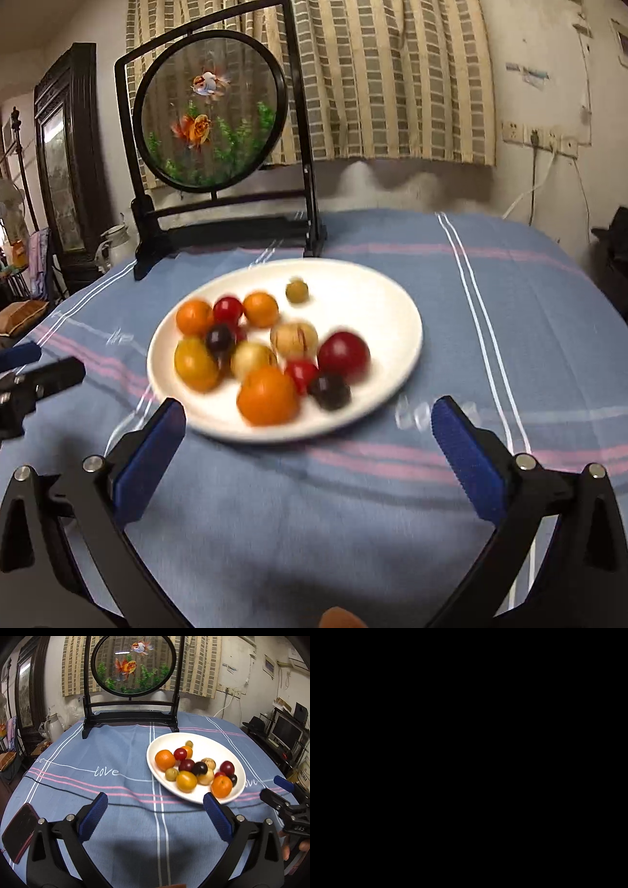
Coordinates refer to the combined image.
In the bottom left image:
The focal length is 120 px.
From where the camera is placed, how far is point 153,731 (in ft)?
1.40

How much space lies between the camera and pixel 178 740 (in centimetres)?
35.0

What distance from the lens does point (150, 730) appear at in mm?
432

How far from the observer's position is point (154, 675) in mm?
342

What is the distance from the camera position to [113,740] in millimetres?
355

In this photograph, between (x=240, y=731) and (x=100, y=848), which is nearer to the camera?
(x=100, y=848)

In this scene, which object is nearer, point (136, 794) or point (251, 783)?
point (136, 794)

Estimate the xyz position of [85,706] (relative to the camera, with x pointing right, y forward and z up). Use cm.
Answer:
(-25.6, 35.1, 19.3)

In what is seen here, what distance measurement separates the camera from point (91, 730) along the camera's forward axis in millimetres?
408

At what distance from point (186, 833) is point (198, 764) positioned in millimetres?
125

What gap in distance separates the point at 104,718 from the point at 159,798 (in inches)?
14.69

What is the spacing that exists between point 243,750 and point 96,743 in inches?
20.67

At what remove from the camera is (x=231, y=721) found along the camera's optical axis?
108.8 centimetres

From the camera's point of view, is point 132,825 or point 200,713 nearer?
point 132,825

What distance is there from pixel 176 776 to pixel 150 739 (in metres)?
0.19

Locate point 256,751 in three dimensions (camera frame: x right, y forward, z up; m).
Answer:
(0.441, 0.373, 0.032)

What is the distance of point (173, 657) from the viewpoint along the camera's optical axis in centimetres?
29.9
